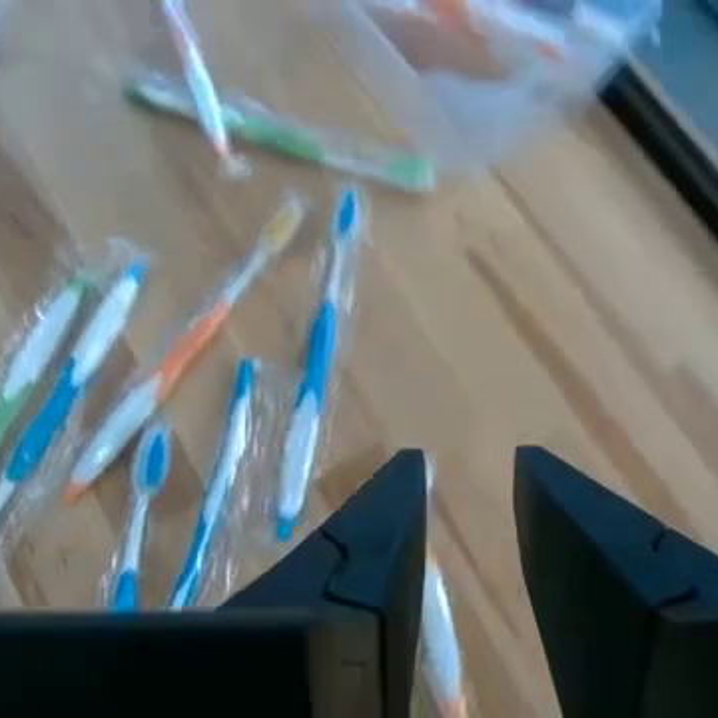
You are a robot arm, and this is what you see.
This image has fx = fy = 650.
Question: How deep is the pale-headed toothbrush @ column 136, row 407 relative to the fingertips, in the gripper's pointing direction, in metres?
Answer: 0.176 metres

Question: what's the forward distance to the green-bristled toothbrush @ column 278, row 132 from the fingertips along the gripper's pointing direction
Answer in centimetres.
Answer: 28.9 centimetres

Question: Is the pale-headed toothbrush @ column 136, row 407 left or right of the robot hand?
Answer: left

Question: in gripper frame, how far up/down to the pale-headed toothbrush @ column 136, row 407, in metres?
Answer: 0.071 metres down

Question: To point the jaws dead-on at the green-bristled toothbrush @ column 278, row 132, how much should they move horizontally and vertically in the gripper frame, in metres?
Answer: 0.090 metres left / 0.047 metres up

